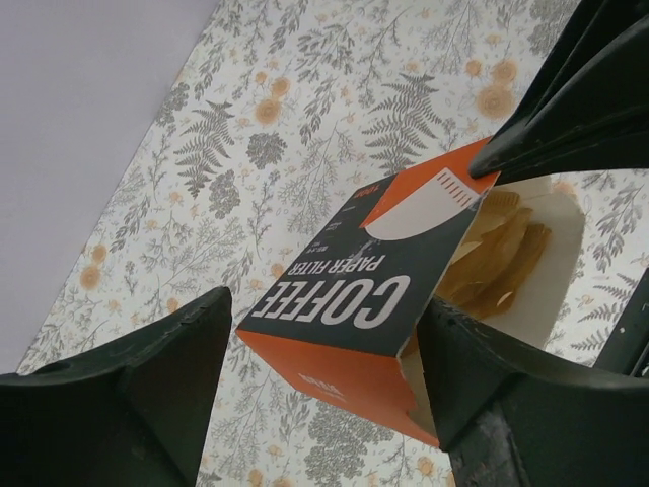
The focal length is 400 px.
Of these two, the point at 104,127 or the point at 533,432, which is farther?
the point at 104,127

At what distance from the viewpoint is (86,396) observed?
6.1 cm

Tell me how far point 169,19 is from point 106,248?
363mm

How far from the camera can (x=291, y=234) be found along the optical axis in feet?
1.81

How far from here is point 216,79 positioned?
619 mm

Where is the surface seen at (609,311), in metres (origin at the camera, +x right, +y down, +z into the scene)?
(0.318, 0.072, 0.438)

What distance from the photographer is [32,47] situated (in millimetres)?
449

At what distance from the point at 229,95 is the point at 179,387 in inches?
23.15

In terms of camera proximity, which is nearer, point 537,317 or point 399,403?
point 399,403

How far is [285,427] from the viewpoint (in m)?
0.52

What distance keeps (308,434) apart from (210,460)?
148 mm

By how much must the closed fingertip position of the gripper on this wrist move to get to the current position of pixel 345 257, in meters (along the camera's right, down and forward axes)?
(0.012, -0.014, 0.049)

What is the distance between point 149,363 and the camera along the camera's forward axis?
8.2 centimetres

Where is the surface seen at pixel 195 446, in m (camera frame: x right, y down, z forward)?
(-0.037, 0.056, 0.110)

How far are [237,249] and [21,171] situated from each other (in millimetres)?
290

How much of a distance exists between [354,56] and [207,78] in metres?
0.24

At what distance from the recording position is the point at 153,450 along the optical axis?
3.32 inches

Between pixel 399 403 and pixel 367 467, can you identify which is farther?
pixel 367 467

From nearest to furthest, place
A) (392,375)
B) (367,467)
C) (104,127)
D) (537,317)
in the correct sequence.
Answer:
(392,375) → (537,317) → (367,467) → (104,127)

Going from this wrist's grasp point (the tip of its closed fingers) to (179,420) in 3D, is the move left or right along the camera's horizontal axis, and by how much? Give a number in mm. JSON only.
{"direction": "left", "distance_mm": 35}

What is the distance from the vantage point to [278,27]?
0.60 m

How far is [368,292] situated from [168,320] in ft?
0.25

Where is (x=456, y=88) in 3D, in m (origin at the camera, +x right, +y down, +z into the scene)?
(0.173, -0.209, 0.519)

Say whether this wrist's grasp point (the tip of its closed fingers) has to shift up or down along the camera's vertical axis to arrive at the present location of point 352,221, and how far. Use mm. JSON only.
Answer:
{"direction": "up", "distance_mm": 34}

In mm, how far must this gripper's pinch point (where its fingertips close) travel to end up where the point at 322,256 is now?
72

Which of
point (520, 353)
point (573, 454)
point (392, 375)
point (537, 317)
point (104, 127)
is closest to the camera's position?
point (573, 454)

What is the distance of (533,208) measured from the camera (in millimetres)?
203
